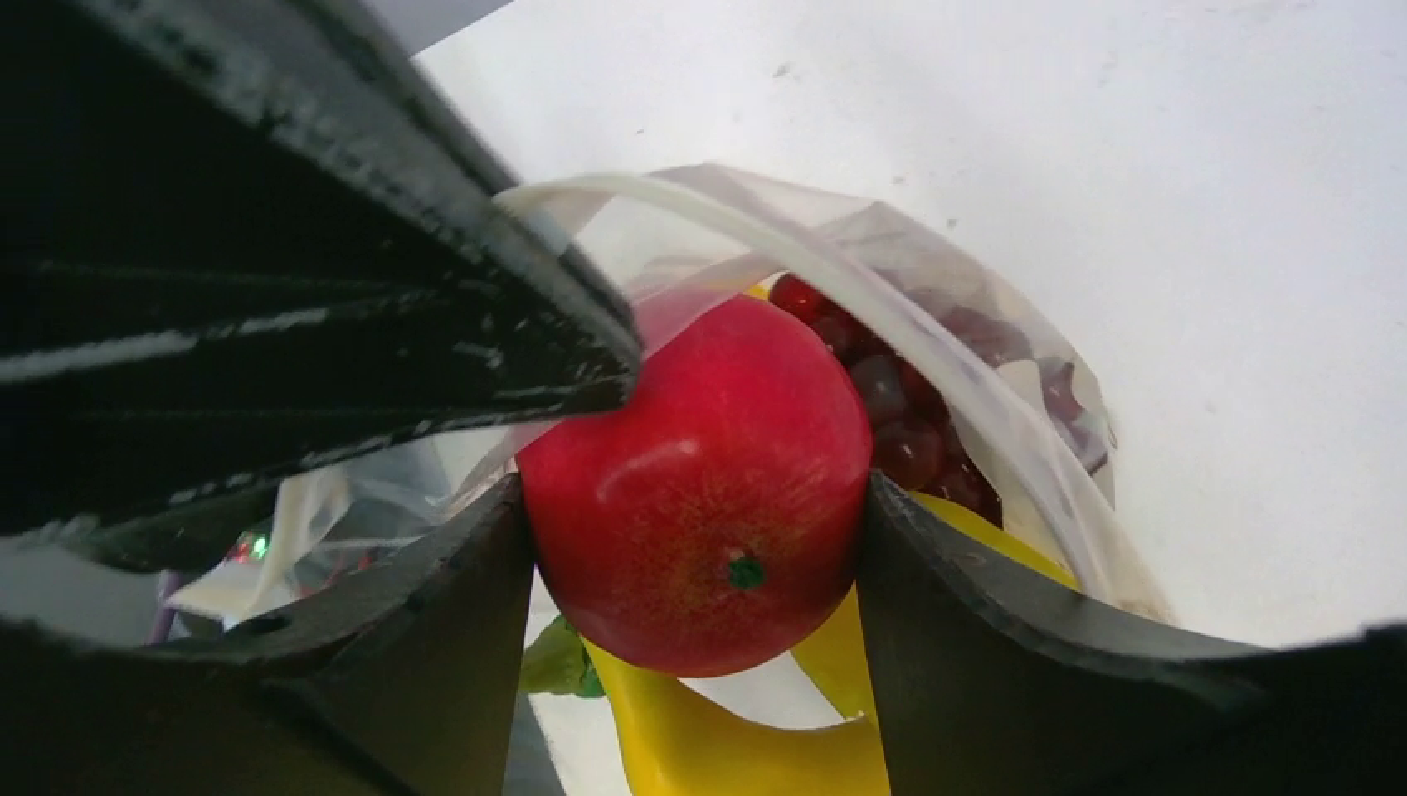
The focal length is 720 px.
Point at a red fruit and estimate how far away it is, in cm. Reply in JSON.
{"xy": [697, 466], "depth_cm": 11.4}
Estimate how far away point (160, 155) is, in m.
0.06
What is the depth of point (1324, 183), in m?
0.32
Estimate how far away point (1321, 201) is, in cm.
31.3
